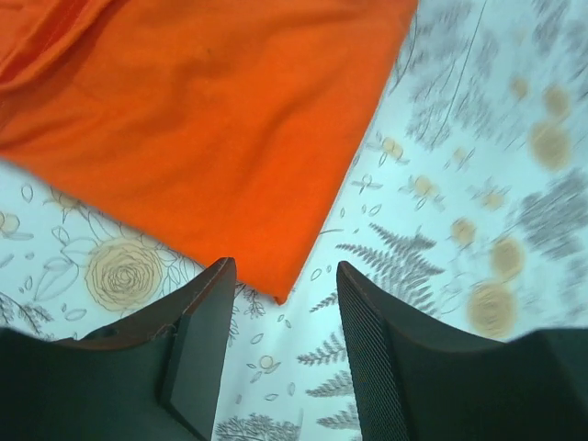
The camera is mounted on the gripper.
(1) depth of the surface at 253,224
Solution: 0.212 m.
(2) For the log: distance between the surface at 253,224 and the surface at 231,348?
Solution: 0.071 m.
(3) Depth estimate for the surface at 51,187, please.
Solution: 0.195 m.
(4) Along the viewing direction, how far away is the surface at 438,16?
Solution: 0.283 m.
